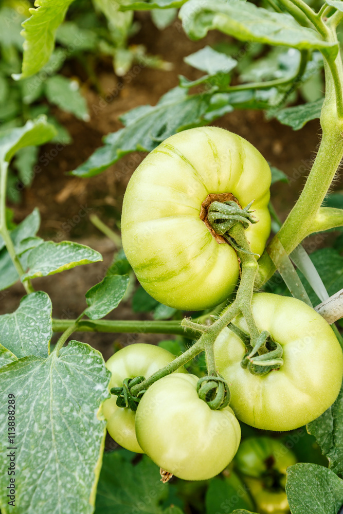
Query: Give the 3D distance separating the large ribbed green tomato at (178, 212) and the tomato calyx at (229, 220).
1. 0.6 centimeters
2. 2.4 centimeters
3. 1.1 centimeters
Result: 2
Query: Tell me the distance from the viewpoint to the large ribbed green tomato at (178, 212).
1. 12.7 centimeters
2. 25.6 centimeters
3. 6.3 centimeters
4. 3.1 centimeters
Result: 2
Query: Distance of the spot at (287, 315) from the lens?
1. 49.4 centimeters
2. 25.6 centimeters
3. 6.9 centimeters
4. 13.3 centimeters
Result: 2
Query: Could you estimate how far the tomato calyx at (229, 220) is from the camera?
1. 25.6 centimeters
2. 44.6 centimeters
3. 14.7 centimeters
4. 77.9 centimeters
Result: 1
Query: how far apart the spot at (179, 419) and the spot at (18, 438)
1. 7.6 centimeters
2. 13.0 centimeters
Result: 1
Query: I'd like to know the distance between the spot at (287, 315) and the spot at (211, 135).
1. 9.2 centimeters
2. 4.6 centimeters
Result: 1
Query: ok so the spot at (211, 135) and the spot at (179, 419), which one is further away from the camera in this shot
1. the spot at (211, 135)
2. the spot at (179, 419)
Result: 1
